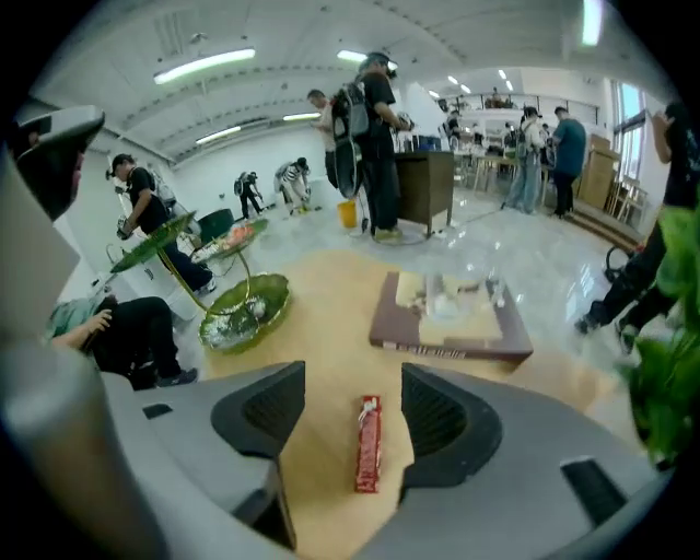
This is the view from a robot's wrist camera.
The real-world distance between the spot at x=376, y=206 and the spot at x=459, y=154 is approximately 3.1 m.
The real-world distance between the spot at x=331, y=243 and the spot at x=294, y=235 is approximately 0.8 m.
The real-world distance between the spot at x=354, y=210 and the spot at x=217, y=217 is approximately 2.2 m.
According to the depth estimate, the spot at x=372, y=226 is 1.6 m from the camera.
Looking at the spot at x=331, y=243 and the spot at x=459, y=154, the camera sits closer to the spot at x=331, y=243.
